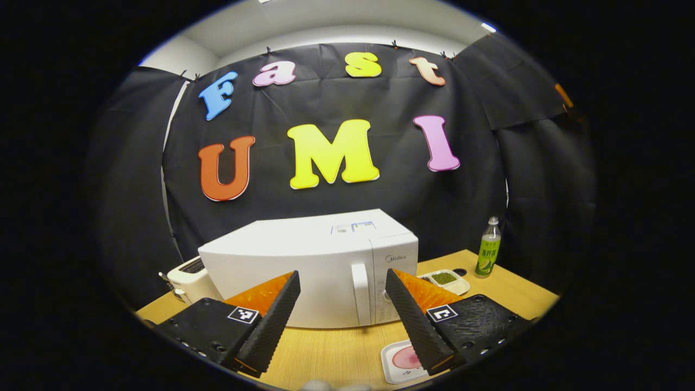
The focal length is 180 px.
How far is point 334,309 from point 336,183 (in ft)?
1.531

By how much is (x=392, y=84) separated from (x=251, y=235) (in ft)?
2.845

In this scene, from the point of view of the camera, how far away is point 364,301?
218mm

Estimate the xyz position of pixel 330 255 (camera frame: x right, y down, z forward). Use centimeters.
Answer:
(-2.2, 8.8, 22.3)

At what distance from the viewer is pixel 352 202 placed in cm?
61.5

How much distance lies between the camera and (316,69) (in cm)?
60.0

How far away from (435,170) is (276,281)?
66.5cm

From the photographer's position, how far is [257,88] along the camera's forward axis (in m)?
0.574

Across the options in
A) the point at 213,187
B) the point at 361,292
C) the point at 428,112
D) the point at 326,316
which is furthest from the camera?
the point at 428,112

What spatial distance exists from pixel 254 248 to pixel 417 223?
56.6 cm

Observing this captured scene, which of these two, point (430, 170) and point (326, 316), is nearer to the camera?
point (326, 316)

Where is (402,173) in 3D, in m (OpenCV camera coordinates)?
(0.204, -0.104, 0.614)

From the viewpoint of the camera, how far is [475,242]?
634 mm

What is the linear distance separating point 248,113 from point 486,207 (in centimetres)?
117.9

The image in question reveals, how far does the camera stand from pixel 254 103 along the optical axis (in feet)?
1.895

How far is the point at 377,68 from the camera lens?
2.043ft

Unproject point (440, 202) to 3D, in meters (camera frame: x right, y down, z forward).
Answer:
(0.372, 0.018, 0.619)

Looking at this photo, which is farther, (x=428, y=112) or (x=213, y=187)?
(x=428, y=112)

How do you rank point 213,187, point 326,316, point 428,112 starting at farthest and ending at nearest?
point 428,112
point 213,187
point 326,316

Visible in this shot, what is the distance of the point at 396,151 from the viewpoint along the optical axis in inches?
24.43

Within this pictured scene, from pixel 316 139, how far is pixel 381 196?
1.117 ft

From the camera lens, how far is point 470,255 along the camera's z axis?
1.582ft

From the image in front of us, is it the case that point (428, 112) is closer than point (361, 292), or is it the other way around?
point (361, 292)
